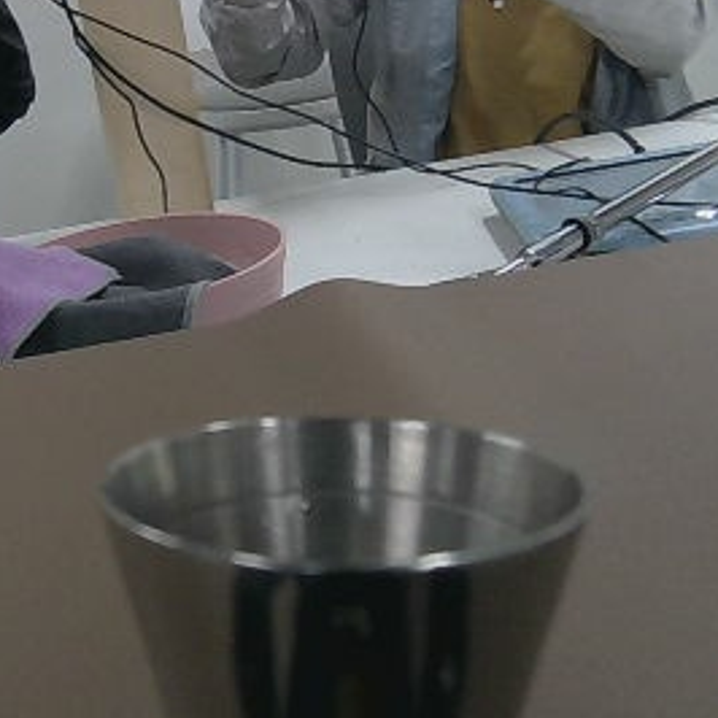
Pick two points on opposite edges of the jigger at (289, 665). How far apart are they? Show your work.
Real size ≈ 3.4 cm
Edges: (152, 665), (533, 665)
Apparent size = 533 - 152 = 381 px
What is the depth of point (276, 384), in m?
0.54
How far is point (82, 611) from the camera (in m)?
0.39
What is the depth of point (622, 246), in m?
0.89
